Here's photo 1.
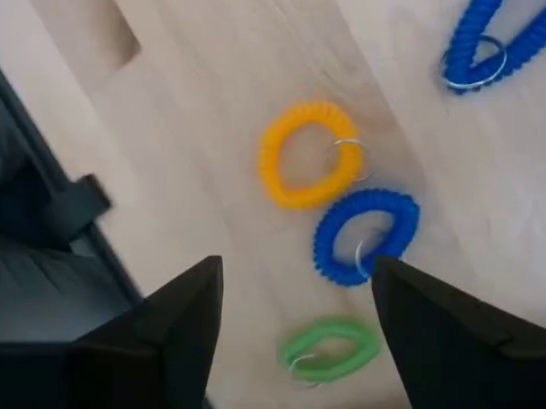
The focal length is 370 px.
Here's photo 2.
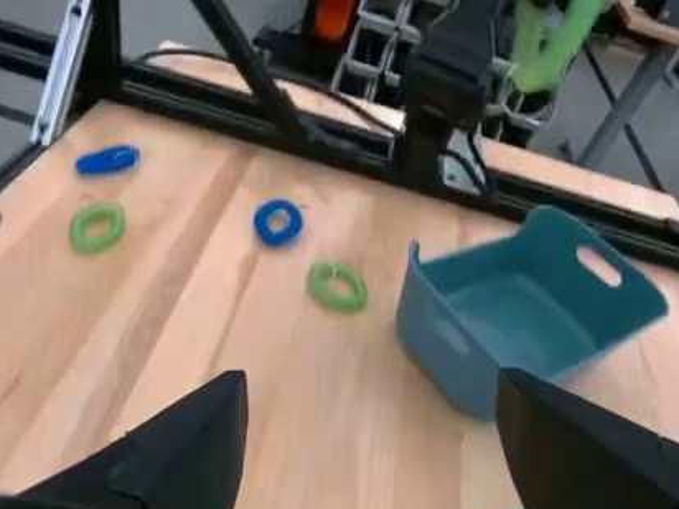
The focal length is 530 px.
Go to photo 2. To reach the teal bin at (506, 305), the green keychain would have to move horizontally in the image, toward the right.
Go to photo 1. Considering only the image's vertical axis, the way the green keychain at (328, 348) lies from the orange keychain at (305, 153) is down.
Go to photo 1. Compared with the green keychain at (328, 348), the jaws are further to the left in the image.
